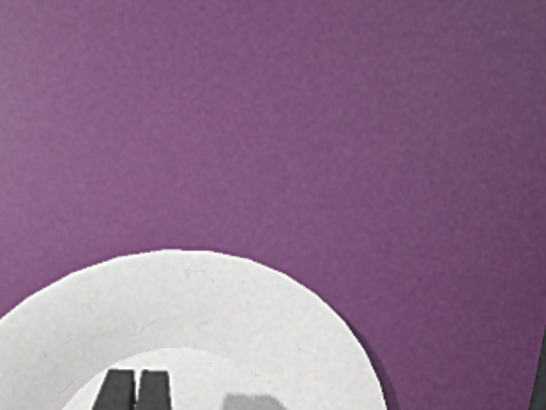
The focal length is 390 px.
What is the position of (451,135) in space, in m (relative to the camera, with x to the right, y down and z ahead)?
(0.083, -0.030, 0.232)

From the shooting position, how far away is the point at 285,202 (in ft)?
0.616

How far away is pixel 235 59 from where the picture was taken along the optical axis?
0.600ft

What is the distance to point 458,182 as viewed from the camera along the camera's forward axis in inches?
9.15

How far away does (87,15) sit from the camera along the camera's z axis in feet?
0.511

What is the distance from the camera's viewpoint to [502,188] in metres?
0.245

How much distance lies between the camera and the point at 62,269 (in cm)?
14.0

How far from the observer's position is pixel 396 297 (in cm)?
21.1

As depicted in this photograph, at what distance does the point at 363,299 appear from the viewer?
0.202 metres

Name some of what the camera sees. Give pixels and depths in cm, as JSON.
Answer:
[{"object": "plate", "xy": [227, 386], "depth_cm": 16.3}]
